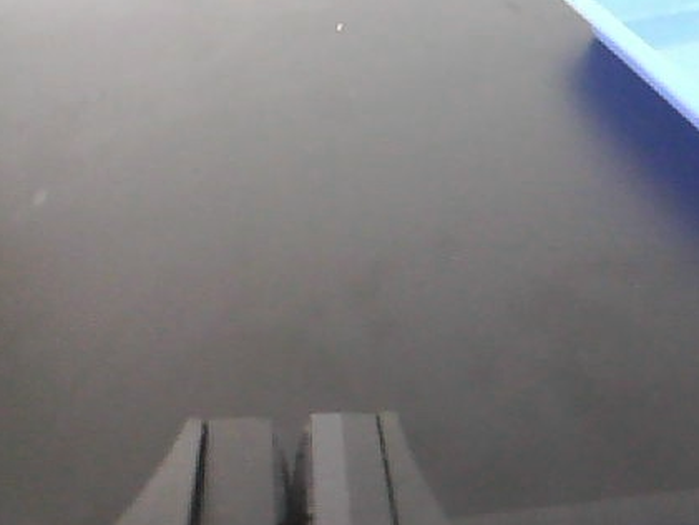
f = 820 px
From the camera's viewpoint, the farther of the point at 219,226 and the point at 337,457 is the point at 219,226.
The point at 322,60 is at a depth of 55.6cm.
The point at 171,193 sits 43.1cm from the camera.
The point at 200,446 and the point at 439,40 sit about 49.4cm from each other.
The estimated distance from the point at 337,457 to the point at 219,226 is 30.8cm.
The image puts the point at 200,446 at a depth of 10.6cm.
